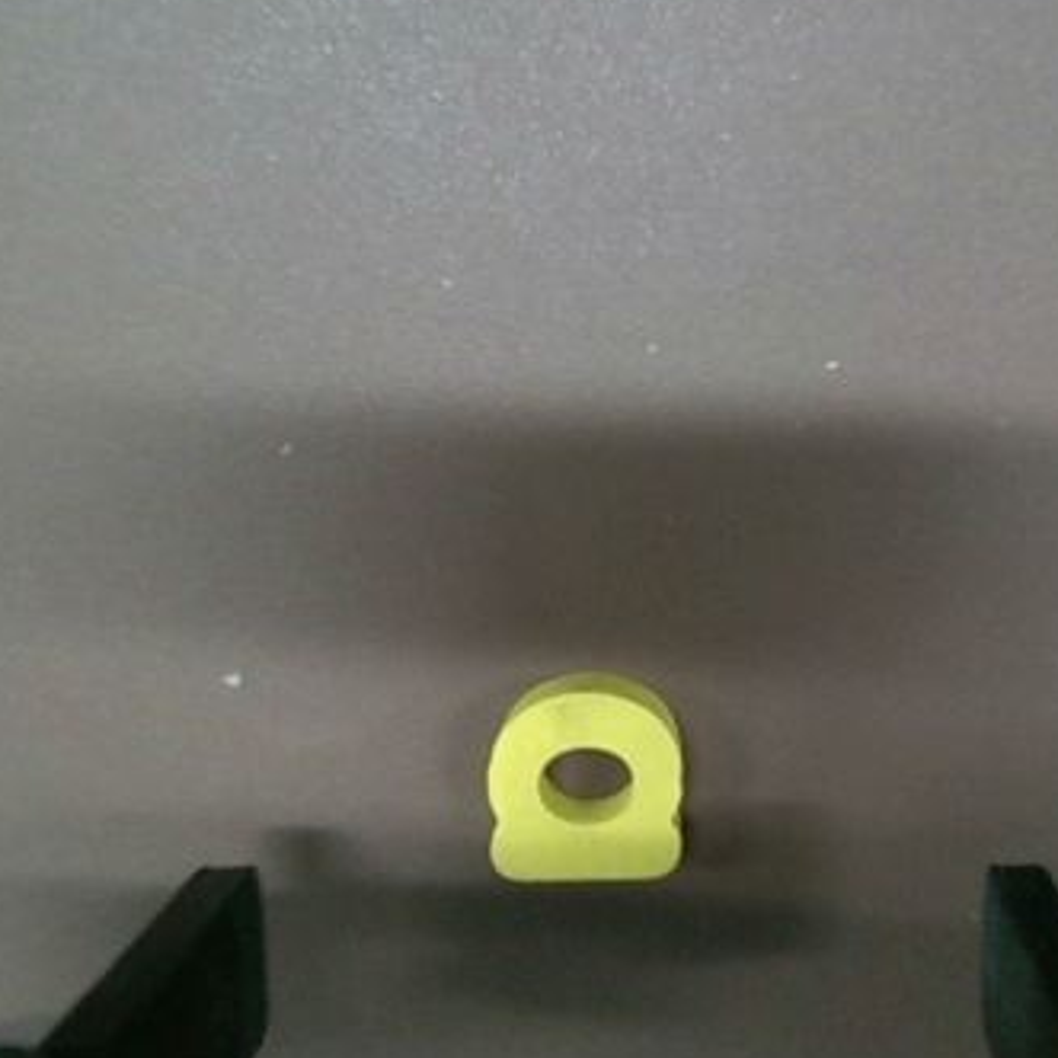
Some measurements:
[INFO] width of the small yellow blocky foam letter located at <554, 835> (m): 0.025
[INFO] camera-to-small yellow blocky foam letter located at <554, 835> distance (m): 0.157
